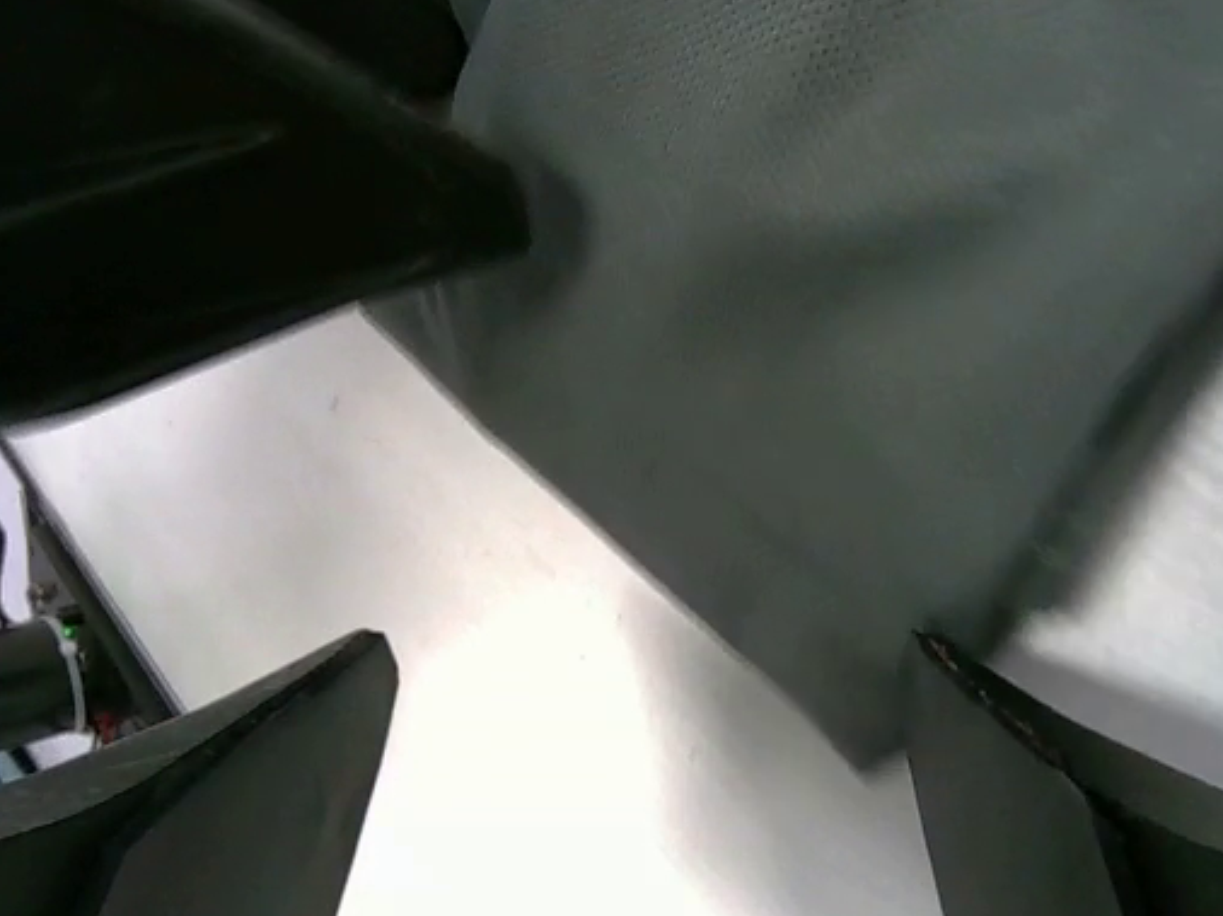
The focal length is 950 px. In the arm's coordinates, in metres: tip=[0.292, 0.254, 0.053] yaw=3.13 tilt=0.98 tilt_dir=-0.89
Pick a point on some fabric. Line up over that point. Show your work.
Fabric: pixel (895, 228)
Where the gripper would land: (801, 609)
Gap right in the picture ≈ 0.018 m
Gap up in the picture ≈ 0.067 m
Picture right, in the arm's axes = (cos(yaw), sin(yaw)) = (cos(3.13), sin(3.13)) = (-1.000, 0.012)
Picture up, in the arm's axes = (-sin(yaw), cos(yaw)) = (-0.012, -1.000)
Move = gap right × picture right + gap up × picture up = 0.018 × (-1.000, 0.012) + 0.067 × (-0.012, -1.000) = (-0.019, -0.067) m
Goal = tip + move = (0.292, 0.254) + (-0.019, -0.067) = (0.273, 0.187) m
Distance to move = √((-0.019)² + (-0.067)²) = 0.070 m
Lined up already (within 0.02 m)? 0.070 ≥ 0.02, so no
